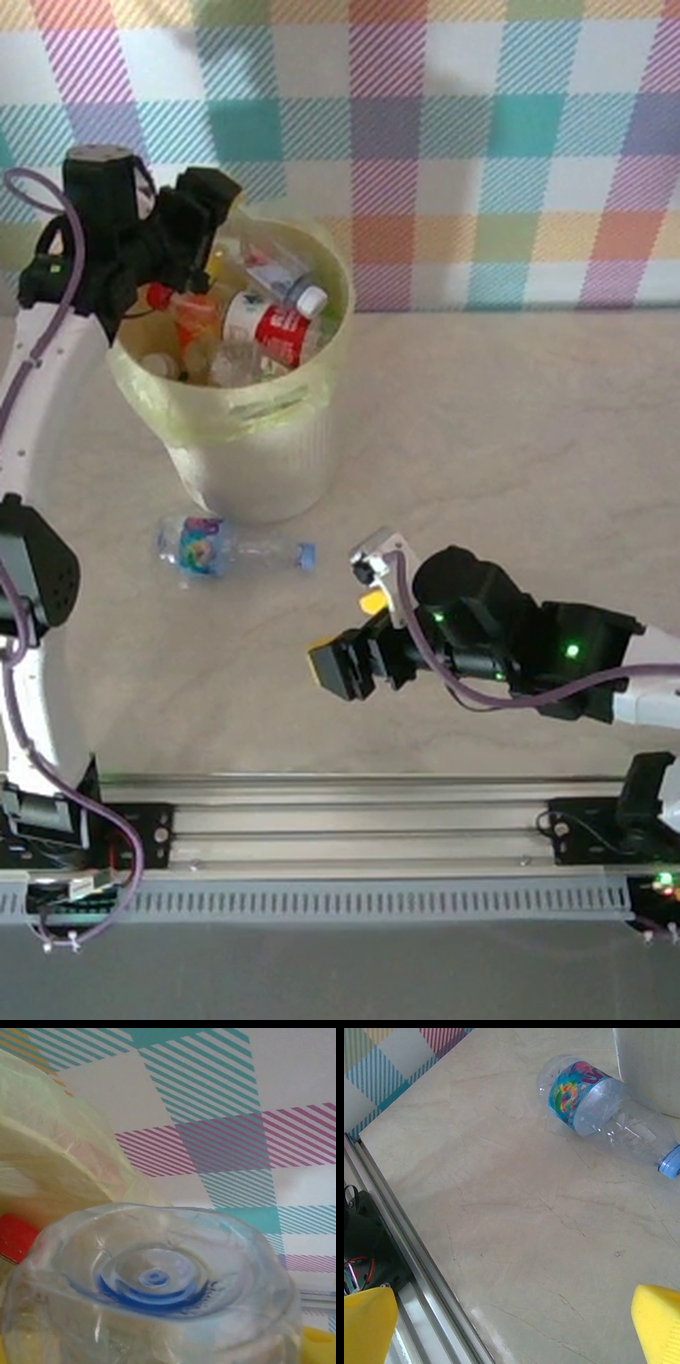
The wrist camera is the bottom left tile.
Prompt: How far past the fingertips, in the pointing direction, is the red-capped bottle near (6,1240)? Tell me briefly.
Response: Approx. 0.065 meters.

Prompt: Is the red-capped bottle near (6,1240) within 0.05 meters of the gripper's line of approach? (yes/no)
Response: No

